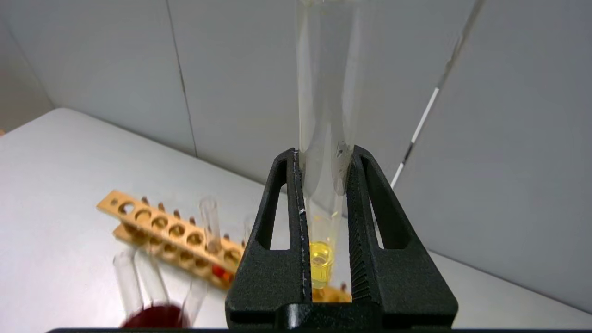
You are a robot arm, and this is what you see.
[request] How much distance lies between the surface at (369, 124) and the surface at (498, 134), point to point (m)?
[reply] Roughly 0.156 m.
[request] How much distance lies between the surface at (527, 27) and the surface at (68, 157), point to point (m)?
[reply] Roughly 0.777 m.
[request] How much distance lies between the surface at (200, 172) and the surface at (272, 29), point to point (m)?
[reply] Roughly 0.341 m.
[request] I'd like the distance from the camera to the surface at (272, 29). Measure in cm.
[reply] Roughly 39.6 cm.
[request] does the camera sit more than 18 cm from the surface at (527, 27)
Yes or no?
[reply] Yes.
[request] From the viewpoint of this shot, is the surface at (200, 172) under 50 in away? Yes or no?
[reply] Yes.
